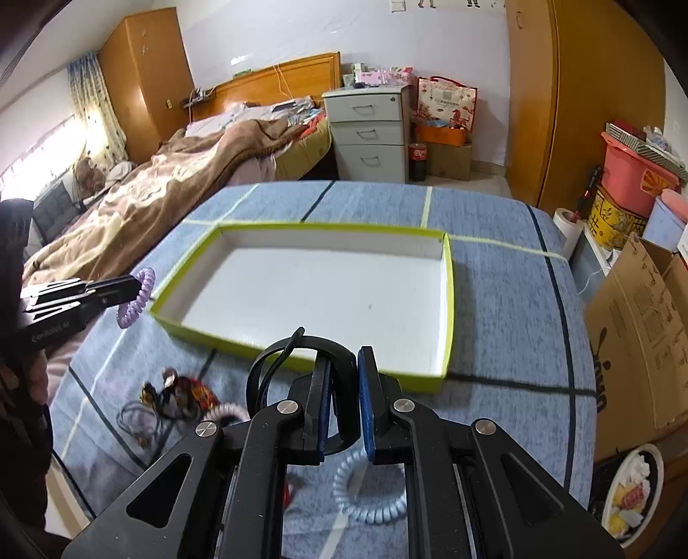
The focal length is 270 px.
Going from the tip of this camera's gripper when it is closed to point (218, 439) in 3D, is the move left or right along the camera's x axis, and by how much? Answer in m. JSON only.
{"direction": "left", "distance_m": 0.035}

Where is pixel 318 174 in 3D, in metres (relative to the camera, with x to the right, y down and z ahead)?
(-0.141, -0.687, 1.487)

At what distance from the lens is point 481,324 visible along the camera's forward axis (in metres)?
0.201

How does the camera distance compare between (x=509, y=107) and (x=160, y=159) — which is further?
(x=160, y=159)

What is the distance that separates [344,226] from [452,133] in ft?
4.545

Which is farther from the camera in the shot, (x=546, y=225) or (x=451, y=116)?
(x=451, y=116)

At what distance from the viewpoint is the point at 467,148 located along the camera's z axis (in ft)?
4.078

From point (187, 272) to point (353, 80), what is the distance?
1642mm

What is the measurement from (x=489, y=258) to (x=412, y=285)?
97mm

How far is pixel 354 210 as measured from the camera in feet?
1.112

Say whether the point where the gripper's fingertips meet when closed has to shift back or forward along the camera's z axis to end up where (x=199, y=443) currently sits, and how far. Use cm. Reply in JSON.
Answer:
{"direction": "back", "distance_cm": 7.5}

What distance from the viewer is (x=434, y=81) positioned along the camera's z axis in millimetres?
1078

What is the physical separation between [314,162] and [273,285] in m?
1.128

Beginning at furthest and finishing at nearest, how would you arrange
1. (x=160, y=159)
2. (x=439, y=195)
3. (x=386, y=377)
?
(x=160, y=159) → (x=439, y=195) → (x=386, y=377)

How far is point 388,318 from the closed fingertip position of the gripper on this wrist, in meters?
0.098

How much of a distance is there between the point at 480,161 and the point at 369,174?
0.799 meters

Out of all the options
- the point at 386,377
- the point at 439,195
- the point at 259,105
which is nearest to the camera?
the point at 386,377

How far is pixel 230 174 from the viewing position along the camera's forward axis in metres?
0.735

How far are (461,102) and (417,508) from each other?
163.8 centimetres

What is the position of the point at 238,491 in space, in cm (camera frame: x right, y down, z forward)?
(-2.2, 4.3, 4.1)

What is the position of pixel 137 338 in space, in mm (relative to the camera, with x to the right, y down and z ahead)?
(-243, 58, 242)

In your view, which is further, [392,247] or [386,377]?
[392,247]

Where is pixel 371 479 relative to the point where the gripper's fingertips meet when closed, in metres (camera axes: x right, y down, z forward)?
(0.017, 0.085, 0.008)

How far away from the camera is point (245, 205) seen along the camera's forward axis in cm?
40.8

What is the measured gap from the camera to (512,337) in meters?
0.185

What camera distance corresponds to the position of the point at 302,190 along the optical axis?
0.407 m

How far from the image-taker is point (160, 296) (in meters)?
0.234
